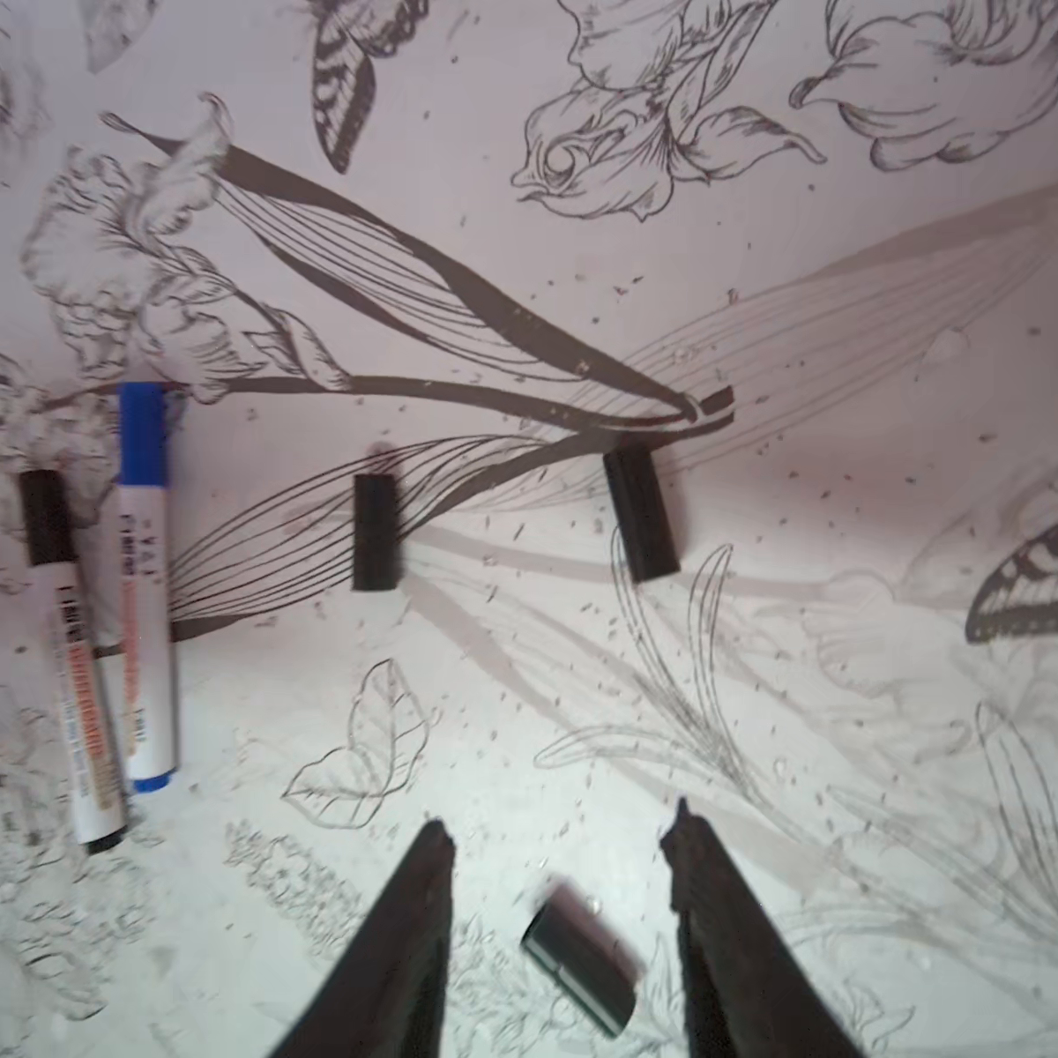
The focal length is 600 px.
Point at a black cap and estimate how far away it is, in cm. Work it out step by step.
Pixel: (37, 482)
Edge pixels: (40, 470), (53, 562)
Span in the image = sqrt((53 - 40)^2 + (562 - 470)^2) = 93 px
True span: about 3.3 cm
Depth = focal length * true span / span in the image = 600 * 3.3 / 93 = 21.3 cm
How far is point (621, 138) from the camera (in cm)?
16.7
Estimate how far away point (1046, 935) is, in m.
0.145
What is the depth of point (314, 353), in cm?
19.9
